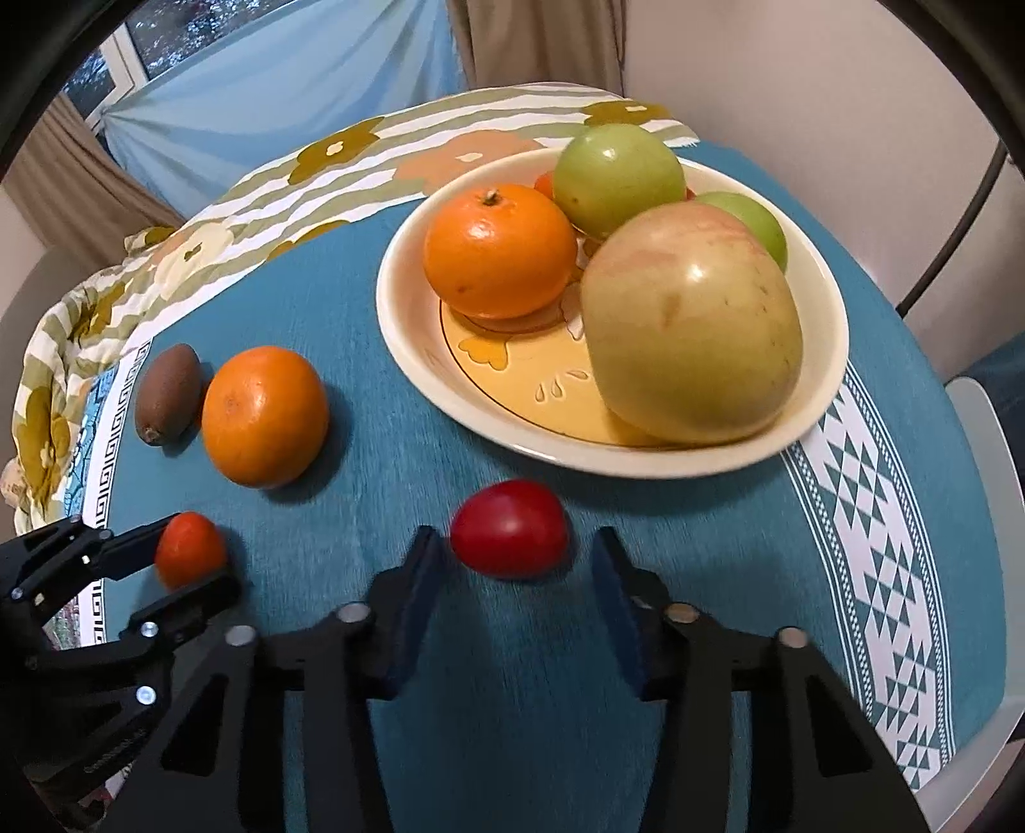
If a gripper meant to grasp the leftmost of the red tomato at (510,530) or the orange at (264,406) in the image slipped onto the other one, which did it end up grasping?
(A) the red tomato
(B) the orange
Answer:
A
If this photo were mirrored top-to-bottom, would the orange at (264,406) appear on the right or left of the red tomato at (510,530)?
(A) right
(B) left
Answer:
B
